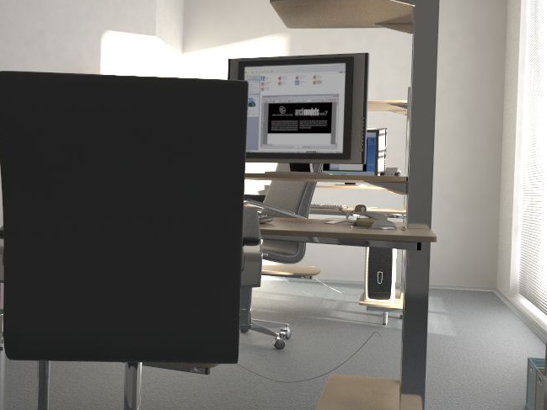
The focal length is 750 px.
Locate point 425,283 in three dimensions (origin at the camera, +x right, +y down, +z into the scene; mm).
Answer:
(459, 237, 2266)

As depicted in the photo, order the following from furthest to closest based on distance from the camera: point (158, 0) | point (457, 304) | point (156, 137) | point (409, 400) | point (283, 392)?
point (158, 0)
point (457, 304)
point (283, 392)
point (409, 400)
point (156, 137)

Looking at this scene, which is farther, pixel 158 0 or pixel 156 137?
pixel 158 0

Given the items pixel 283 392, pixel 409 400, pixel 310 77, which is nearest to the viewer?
pixel 409 400

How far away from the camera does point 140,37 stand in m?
6.28

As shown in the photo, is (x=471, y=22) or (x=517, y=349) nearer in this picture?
(x=517, y=349)

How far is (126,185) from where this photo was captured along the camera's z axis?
4.92 feet

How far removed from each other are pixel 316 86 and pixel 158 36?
4.23 metres

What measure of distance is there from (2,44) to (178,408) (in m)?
3.45

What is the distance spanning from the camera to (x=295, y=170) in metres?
2.71

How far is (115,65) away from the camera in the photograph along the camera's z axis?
6071mm

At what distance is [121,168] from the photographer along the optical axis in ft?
4.88

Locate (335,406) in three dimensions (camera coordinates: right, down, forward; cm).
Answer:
(20, 66, 243)

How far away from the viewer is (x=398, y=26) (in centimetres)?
273

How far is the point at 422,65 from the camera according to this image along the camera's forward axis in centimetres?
226

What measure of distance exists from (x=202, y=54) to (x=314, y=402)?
4.85 metres

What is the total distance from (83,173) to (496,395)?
2302mm

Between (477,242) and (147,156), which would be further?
(477,242)

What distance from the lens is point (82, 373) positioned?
10.8 feet

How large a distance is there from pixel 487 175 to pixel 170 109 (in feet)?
18.7

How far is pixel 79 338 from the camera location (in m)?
1.54

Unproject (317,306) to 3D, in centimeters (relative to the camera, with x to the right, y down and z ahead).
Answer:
(32, 75, 552)

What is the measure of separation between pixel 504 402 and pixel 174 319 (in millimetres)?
1970
